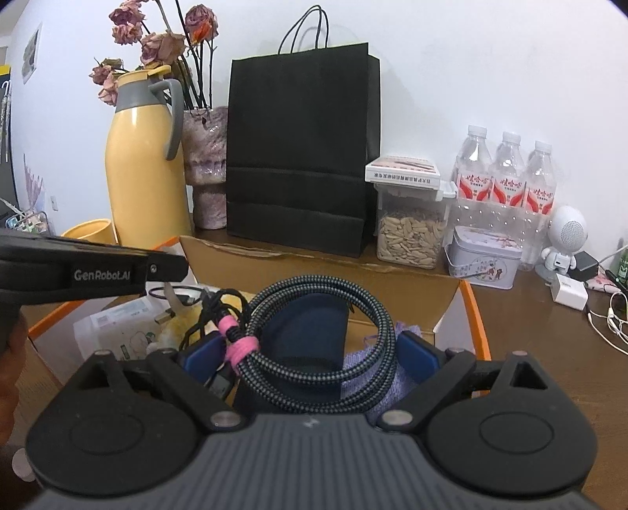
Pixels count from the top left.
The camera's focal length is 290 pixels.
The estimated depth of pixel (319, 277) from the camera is 16 cm.
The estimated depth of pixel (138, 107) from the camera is 34 cm.
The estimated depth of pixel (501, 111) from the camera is 37 cm.
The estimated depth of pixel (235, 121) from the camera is 45 cm.
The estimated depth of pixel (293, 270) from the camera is 30 cm.
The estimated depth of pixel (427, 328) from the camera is 28 cm.
